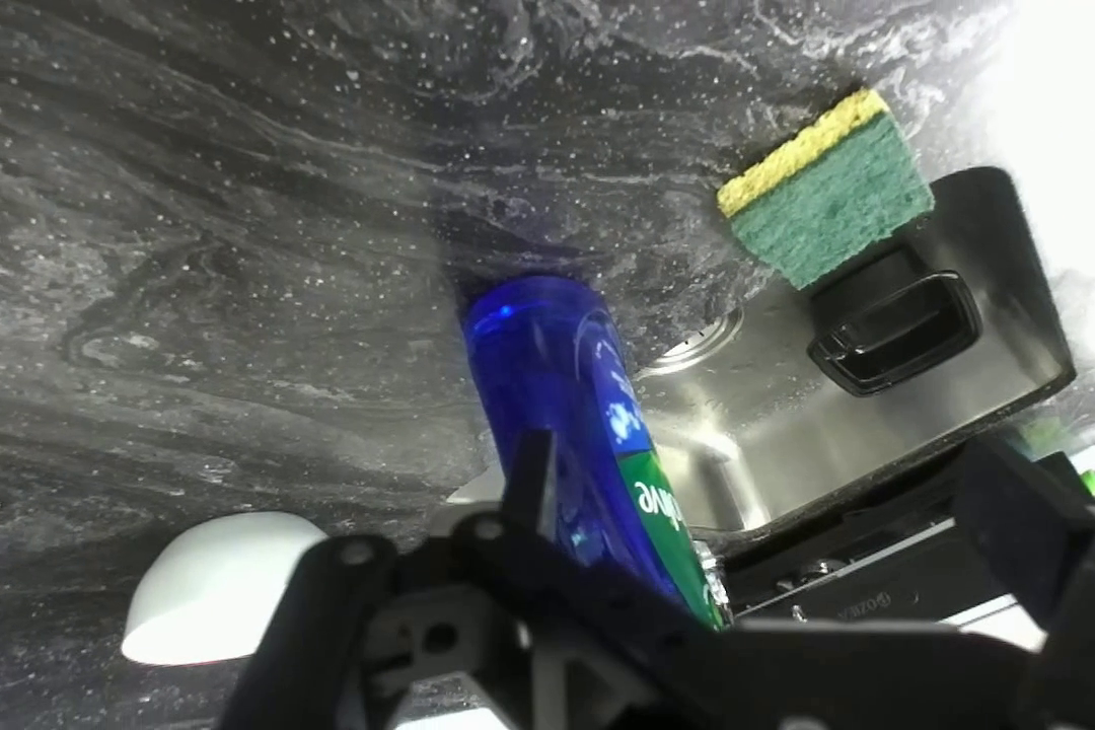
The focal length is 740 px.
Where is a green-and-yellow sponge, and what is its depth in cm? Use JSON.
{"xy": [833, 191], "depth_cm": 29.8}
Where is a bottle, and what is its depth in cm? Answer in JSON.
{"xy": [545, 358], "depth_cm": 28.4}
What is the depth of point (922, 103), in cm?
29.3
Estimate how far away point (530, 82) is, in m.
0.225
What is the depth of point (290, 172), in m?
0.224
